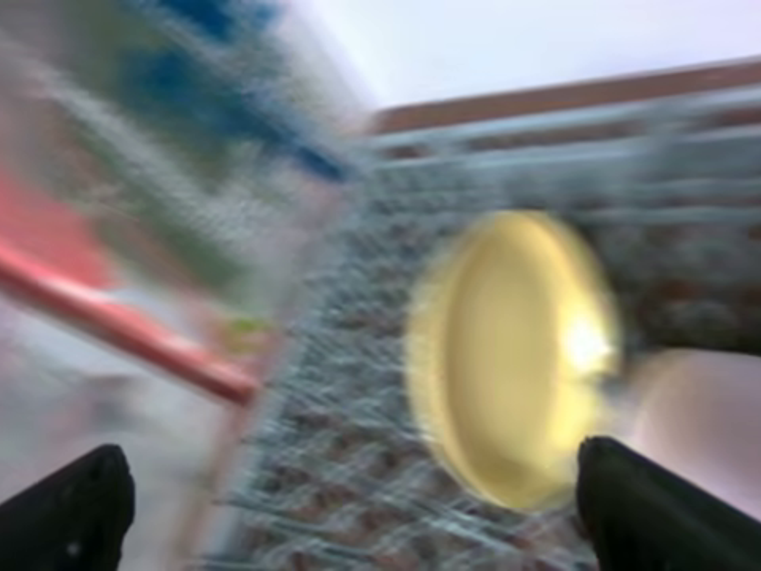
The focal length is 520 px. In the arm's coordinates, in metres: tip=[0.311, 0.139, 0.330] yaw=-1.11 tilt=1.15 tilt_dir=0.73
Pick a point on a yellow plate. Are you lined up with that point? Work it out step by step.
Yellow plate: at (512, 354)
Where the gripper would land if lowered vertically: below the image
Error right in the image: about -0.009 m
Error up in the image: about 0.134 m
Image right, in the arm's axes = (cos(yaw), sin(yaw)) = (cos(-1.11), sin(-1.11)) = (0.445, -0.896)
Image up, in the arm's axes = (-sin(yaw), cos(yaw)) = (0.896, 0.445)
Move = error right * image right + error up * image up = -0.009 * (0.445, -0.896) + 0.134 * (0.896, 0.445) = (0.116, 0.068) m
New position = tip + move = (0.311, 0.139) + (0.116, 0.068) = (0.427, 0.207) m
Distance to move = sqrt(0.116^2 + 0.068^2) = 0.134 m
Lined up (within 0.02 m)? 0.134 >= 0.02, so no
